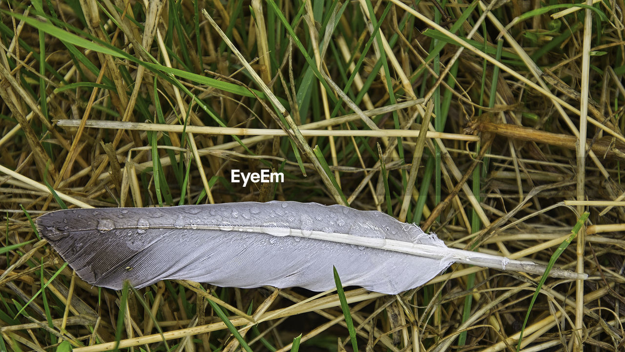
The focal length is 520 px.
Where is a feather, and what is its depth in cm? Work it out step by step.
Location: (254, 246)
Endpoints: (40, 231), (576, 276)
Span in the image = √((576 - 40)² + (276 - 231)²) = 538 px
Actual span ≈ 14.8 cm
Depth = focal length · actual span / span in the image = 520 · 14.8 / 538 = 14.3 cm
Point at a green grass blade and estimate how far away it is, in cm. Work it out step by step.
Location: (549, 269)
Endpoints: (516, 351), (585, 211)
Span in the image = √((585 - 516)² + (351 - 211)²) = 156 px
Actual span ≈ 4.3 cm
Depth = focal length · actual span / span in the image = 520 · 4.3 / 156 = 14.3 cm
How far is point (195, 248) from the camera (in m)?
0.14
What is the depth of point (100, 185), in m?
0.16
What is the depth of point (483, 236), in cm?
15.7
